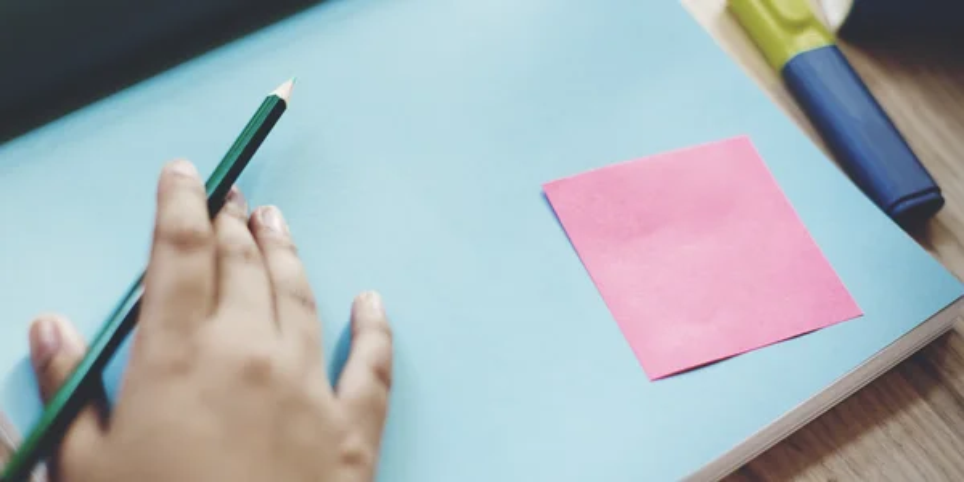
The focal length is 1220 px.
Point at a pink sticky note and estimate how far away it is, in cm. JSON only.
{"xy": [698, 256], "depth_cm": 36.9}
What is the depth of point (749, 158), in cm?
39.2
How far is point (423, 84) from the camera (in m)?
0.391
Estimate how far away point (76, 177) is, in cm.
35.9
